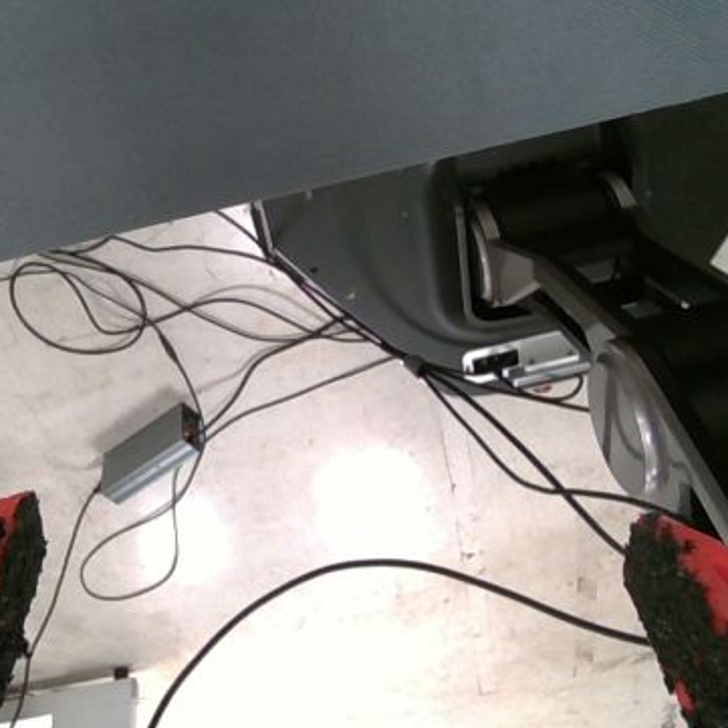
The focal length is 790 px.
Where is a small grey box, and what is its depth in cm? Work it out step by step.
Position in the image: (166, 440)
Endpoints: (101, 488), (199, 421)
Size in pixels = √((199 - 101)² + (488 - 421)²) = 119 px
Physical size ≈ 23.3 cm
Distance = focal length × physical size / size in pixels = 790 × 23.3 / 119 = 154.7 cm
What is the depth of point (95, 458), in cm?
164.4
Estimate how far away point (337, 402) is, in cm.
161.2
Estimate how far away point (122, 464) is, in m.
1.57
